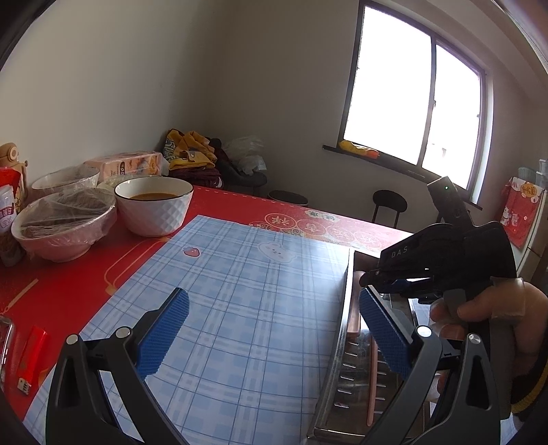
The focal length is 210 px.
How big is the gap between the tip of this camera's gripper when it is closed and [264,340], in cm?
9.6

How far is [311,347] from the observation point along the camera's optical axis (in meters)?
0.186

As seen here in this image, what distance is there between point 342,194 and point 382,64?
1064 mm

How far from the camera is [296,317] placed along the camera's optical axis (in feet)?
0.737

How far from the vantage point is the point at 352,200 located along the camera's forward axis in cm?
128.5

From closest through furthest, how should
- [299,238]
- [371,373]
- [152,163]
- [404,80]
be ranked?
[371,373] < [299,238] < [152,163] < [404,80]

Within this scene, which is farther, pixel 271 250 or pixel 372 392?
pixel 271 250

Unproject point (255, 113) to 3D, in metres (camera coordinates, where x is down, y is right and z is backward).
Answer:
(-0.692, -0.104, -1.143)

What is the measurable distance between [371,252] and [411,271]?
27.3cm

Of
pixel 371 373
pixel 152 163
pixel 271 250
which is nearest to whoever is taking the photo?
pixel 371 373

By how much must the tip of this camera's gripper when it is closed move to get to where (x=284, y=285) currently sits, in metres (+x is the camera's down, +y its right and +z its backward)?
(0.042, 0.016, -0.143)

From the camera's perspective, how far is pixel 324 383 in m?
0.131

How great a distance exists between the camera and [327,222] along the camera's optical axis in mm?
534

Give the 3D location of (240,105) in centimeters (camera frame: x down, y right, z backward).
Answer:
(-75.1, -19.7, -112.8)

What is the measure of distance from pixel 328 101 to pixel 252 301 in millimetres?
1256

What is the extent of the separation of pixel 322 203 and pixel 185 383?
1.279m

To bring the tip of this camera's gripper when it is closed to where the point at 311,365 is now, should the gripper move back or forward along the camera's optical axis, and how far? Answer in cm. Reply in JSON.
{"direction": "forward", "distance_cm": 3.5}

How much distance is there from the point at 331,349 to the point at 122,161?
2.091ft

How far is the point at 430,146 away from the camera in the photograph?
1.203m

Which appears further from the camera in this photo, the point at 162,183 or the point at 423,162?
the point at 423,162

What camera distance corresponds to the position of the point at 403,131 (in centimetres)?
119.9

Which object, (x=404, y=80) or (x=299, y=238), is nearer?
(x=299, y=238)

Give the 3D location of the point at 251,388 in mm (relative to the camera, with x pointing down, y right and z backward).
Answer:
(132, -18, -136)

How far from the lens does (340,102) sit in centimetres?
107.7

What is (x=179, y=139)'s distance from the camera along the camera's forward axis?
0.840m

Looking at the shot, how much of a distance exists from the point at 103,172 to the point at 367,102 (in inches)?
59.48

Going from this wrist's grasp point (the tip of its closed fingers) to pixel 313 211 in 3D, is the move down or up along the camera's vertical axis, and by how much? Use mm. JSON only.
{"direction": "up", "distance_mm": 82}
